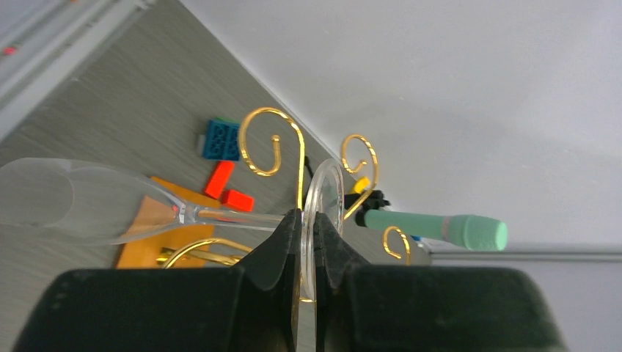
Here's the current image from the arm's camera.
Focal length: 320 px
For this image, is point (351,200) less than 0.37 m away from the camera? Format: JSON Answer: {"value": false}
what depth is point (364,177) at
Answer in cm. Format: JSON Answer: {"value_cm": 86.8}
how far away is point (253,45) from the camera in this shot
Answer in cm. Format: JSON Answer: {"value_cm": 62.2}
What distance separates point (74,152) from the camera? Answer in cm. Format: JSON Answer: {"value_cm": 41.5}
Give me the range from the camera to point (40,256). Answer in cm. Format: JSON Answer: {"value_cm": 37.4}
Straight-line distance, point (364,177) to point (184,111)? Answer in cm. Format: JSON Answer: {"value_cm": 50.2}
